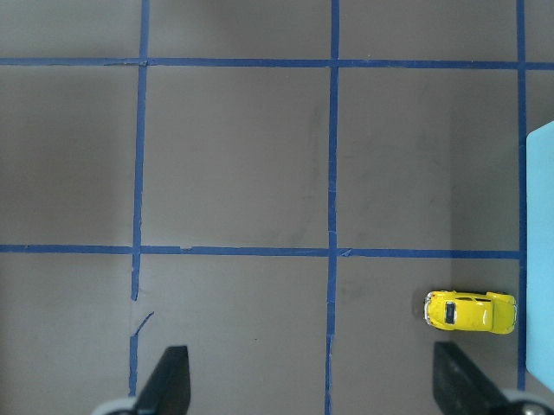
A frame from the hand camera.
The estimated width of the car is four centimetres.
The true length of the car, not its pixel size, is eleven centimetres.
